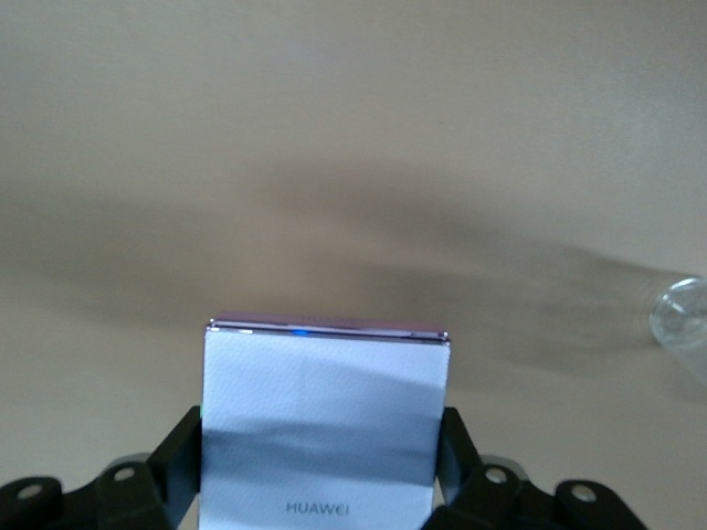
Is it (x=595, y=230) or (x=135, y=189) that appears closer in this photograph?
(x=135, y=189)

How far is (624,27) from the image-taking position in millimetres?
261

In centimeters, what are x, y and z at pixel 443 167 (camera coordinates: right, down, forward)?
(5.8, -6.6, 28.4)

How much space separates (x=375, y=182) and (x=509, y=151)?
9.2 cm

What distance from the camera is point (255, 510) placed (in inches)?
5.49

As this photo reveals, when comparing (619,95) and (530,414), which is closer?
(619,95)

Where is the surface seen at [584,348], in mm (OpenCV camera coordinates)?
(186, 67, 346)

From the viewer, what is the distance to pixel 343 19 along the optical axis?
24.8cm

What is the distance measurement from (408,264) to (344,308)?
57mm

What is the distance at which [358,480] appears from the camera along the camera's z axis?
0.139m

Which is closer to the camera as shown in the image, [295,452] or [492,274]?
[295,452]

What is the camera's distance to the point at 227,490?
0.455ft

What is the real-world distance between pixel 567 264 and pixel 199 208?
266mm

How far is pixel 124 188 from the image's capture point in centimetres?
27.3

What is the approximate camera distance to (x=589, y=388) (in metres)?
0.362

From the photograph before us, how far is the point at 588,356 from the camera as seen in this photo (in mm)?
349

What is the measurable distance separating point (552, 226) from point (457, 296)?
84mm

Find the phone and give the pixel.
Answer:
[326, 425]
